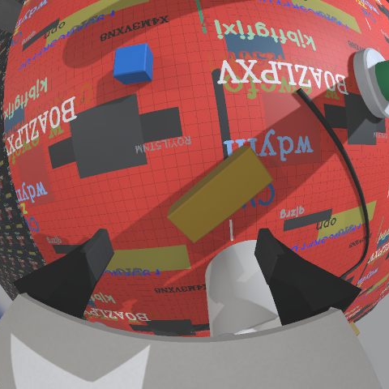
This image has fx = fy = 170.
Question: What's the camera's distance to the mug at 238,293?
Answer: About 103 mm.

Question: What's the camera depth reading for the block at 219,193?
Answer: About 115 mm.

Question: Estimate depth: the surface at 168,195.
Answer: About 139 mm.

Question: Tell me the distance between the mug at 238,293 and the surface at 34,109.
Answer: About 250 mm.

Question: What is the depth value of the surface at 193,335?
Answer: About 214 mm.

